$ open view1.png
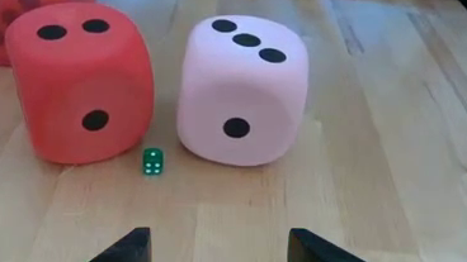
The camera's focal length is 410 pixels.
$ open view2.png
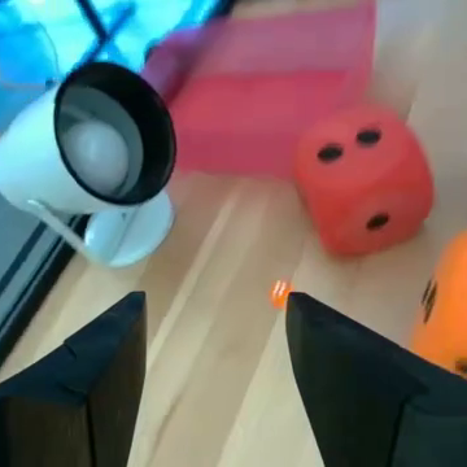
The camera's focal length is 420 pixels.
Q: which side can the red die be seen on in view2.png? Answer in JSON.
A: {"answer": "right"}
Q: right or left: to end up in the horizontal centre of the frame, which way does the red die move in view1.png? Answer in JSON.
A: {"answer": "right"}
